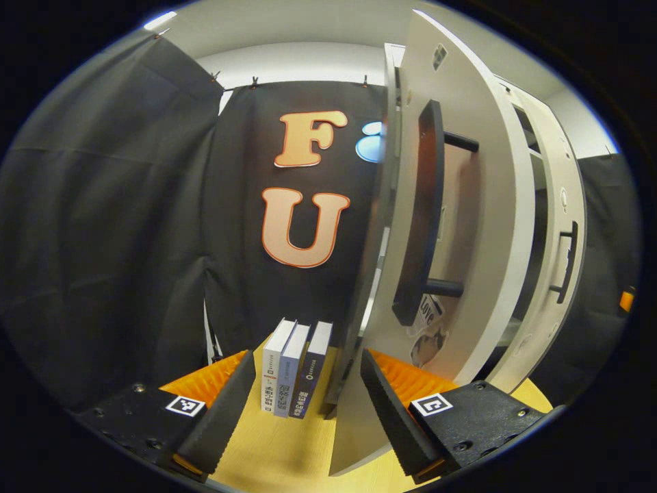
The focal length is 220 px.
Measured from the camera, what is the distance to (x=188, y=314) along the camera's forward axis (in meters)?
0.651

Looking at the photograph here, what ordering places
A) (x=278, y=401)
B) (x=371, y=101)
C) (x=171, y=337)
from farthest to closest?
(x=371, y=101) > (x=171, y=337) > (x=278, y=401)

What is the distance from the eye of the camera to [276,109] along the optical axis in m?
0.786

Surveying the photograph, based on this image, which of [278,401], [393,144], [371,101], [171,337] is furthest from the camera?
[371,101]

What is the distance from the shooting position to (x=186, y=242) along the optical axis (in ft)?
2.129

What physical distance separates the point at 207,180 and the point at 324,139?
1.591ft

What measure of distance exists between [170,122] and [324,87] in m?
0.698

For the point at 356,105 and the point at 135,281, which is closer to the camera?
the point at 135,281

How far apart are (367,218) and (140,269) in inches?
29.54

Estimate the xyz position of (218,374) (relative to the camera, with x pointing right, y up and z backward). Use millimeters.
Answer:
(-61, -84, -94)

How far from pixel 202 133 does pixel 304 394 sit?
3.296ft

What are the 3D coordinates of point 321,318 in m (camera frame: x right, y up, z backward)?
(-0.023, -0.303, -0.769)

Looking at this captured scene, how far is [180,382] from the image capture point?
7.4cm

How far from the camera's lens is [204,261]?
730 mm

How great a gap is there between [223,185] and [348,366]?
2.608 ft

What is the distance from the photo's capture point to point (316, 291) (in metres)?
0.763

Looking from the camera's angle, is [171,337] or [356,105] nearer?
[171,337]

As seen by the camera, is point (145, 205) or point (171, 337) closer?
point (145, 205)

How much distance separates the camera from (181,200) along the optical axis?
0.613m

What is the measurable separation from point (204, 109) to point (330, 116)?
0.534 metres

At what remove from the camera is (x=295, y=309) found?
30.65 inches

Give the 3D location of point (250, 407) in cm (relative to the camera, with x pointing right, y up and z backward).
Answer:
(-17.2, -43.2, -35.9)

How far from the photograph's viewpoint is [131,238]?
42.6cm
